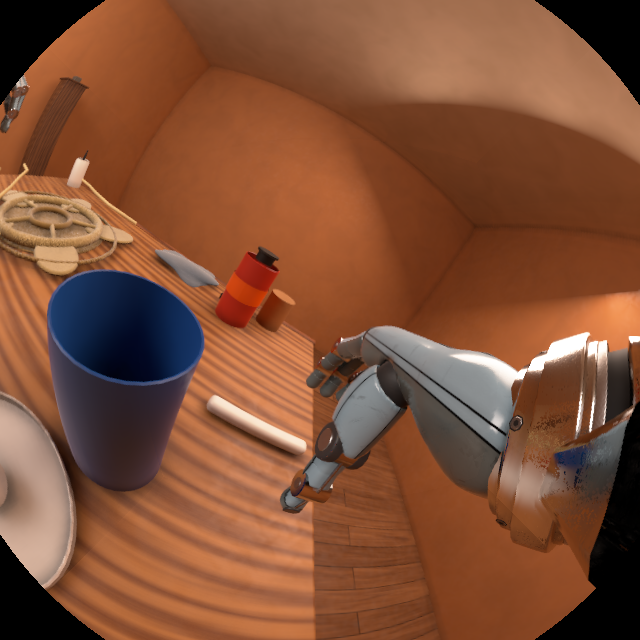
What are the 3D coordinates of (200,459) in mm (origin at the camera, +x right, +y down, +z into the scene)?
(-190, 222, 289)

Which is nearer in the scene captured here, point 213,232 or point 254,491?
point 254,491

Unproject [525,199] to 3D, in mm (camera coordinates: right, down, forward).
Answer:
(1845, -1082, 1296)

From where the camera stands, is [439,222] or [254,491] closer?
[254,491]

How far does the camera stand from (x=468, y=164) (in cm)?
153.5

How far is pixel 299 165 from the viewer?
2.267 metres

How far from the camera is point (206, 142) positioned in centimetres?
208.2

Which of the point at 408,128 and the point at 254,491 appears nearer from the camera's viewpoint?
the point at 254,491

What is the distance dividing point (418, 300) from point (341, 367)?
9.499 ft

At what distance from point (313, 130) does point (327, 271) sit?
178.3 centimetres

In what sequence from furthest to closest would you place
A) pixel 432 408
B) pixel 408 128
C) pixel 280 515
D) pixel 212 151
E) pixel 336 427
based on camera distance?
pixel 212 151
pixel 408 128
pixel 280 515
pixel 336 427
pixel 432 408

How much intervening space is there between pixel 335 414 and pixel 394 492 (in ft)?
6.312

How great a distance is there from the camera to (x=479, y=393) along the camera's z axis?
0.052 m

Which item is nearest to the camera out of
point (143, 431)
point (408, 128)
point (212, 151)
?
point (143, 431)

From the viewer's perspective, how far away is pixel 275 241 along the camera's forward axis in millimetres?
2556

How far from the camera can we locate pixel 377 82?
3.924ft

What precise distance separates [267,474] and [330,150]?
2936 mm

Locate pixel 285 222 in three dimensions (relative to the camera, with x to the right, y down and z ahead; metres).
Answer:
(-0.396, -1.120, 2.488)

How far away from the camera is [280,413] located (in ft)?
1.682

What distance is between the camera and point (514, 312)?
143.7 centimetres

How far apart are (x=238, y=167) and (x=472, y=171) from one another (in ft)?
8.419

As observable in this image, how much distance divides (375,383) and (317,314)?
2755 mm

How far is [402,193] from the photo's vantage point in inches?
93.98
